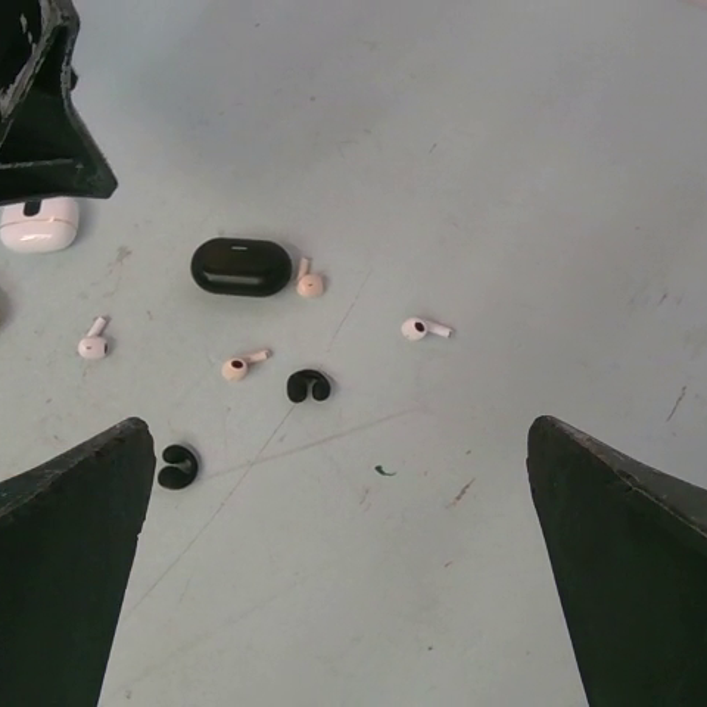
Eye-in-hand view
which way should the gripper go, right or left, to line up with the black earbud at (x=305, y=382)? Left
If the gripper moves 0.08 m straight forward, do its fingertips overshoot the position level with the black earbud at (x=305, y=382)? Nope
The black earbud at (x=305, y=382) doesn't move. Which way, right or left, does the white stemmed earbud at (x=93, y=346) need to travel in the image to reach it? Right
